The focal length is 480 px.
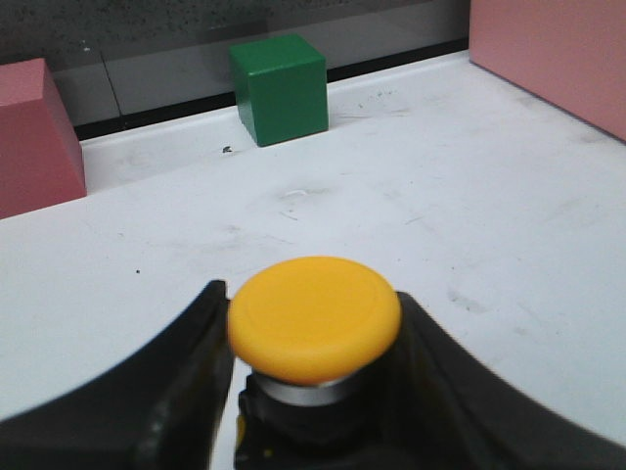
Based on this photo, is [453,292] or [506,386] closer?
[506,386]

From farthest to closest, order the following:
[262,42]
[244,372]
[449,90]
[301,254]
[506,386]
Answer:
[449,90], [262,42], [301,254], [244,372], [506,386]

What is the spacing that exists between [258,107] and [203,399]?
0.219 meters

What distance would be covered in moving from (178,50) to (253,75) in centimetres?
7.5

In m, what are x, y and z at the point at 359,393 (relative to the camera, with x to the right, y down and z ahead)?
(0.010, 0.037, 0.101)

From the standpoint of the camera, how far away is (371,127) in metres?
0.314

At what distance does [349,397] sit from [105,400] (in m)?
0.050

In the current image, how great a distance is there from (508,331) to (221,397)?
0.122 meters

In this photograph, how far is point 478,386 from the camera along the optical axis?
78mm

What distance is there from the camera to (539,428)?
6.7 cm

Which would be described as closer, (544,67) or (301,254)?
(301,254)

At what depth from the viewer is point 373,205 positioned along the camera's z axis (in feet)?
0.820

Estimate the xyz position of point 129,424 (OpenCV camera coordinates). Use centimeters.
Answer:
(-2.4, 2.7, 6.3)

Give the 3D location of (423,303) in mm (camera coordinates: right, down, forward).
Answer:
(45, 37, 197)

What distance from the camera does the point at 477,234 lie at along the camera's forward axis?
0.747ft

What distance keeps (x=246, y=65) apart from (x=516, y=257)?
0.180m

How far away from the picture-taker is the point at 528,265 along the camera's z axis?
0.210m

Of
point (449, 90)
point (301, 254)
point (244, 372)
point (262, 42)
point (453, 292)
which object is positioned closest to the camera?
point (244, 372)

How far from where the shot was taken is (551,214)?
0.235m

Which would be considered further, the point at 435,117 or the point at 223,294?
the point at 435,117

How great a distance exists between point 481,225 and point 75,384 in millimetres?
185

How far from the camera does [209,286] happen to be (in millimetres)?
116

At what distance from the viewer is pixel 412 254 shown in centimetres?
22.0
